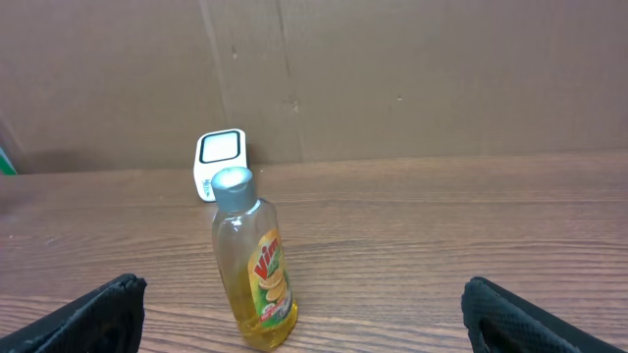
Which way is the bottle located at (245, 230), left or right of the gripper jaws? left
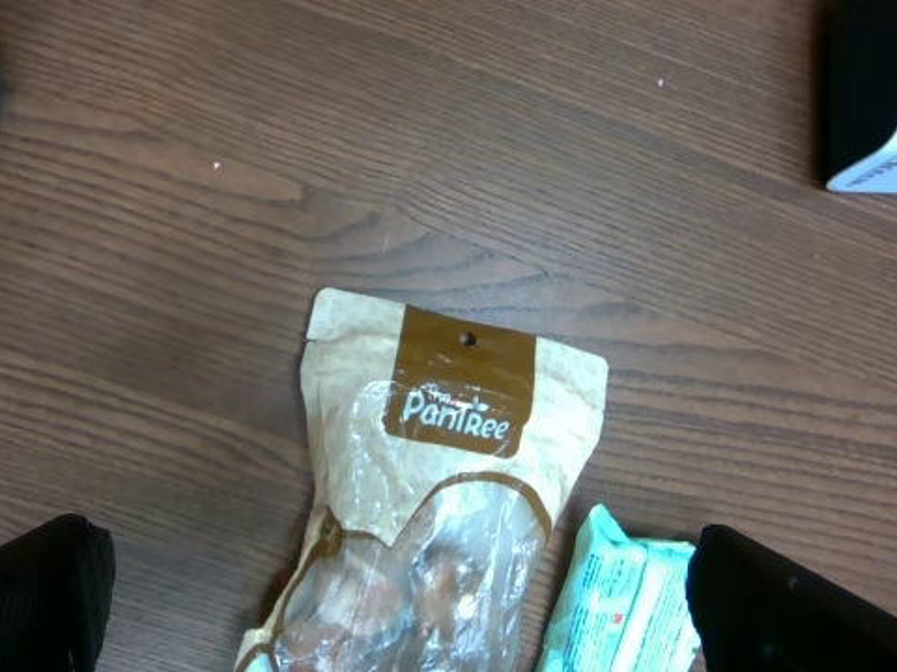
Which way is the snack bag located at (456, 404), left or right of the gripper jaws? right
